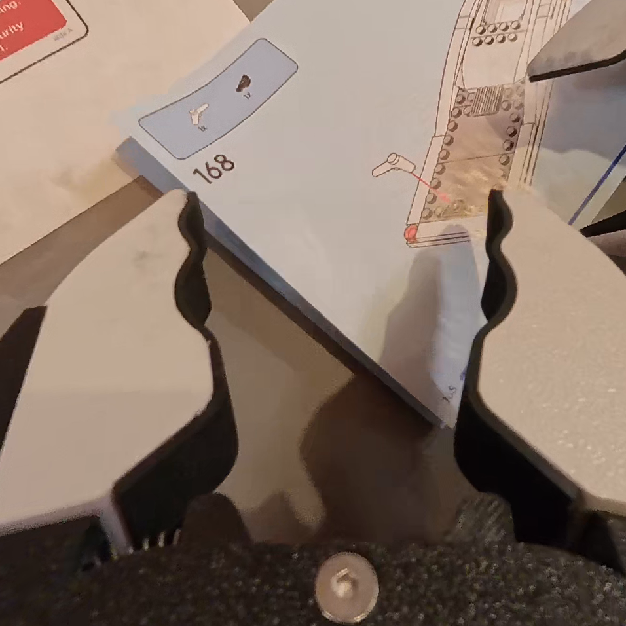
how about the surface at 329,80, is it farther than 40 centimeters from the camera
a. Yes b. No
b.
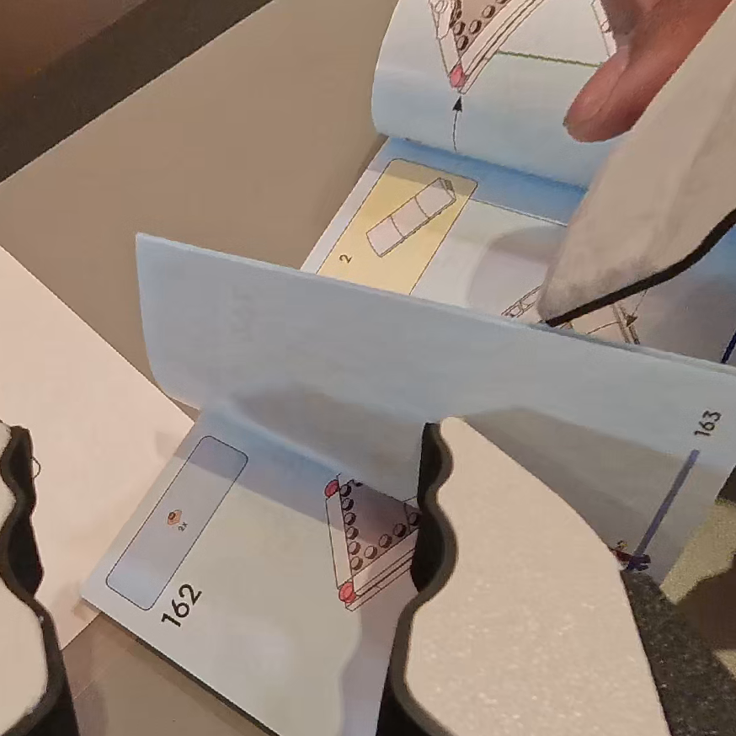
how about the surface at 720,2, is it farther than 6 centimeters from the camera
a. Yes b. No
a.
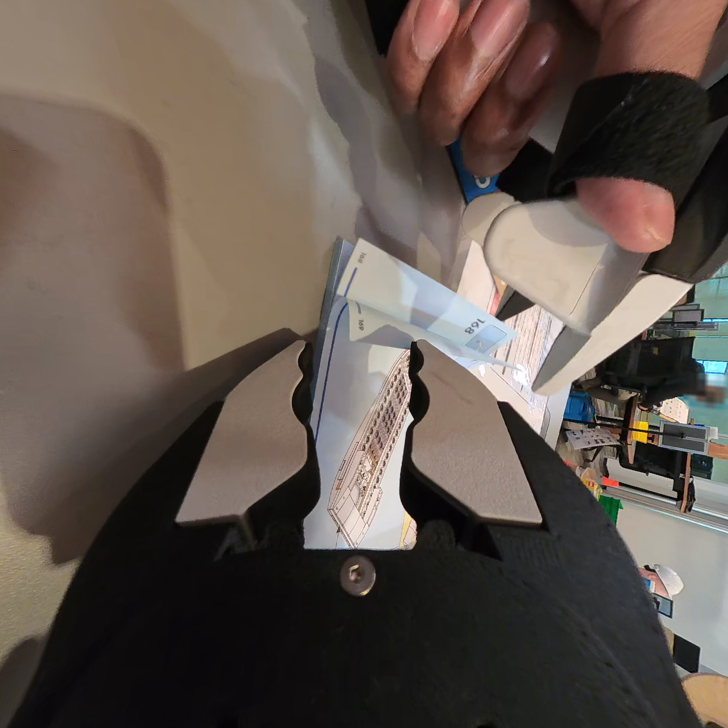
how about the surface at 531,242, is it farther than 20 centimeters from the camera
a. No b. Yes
a.
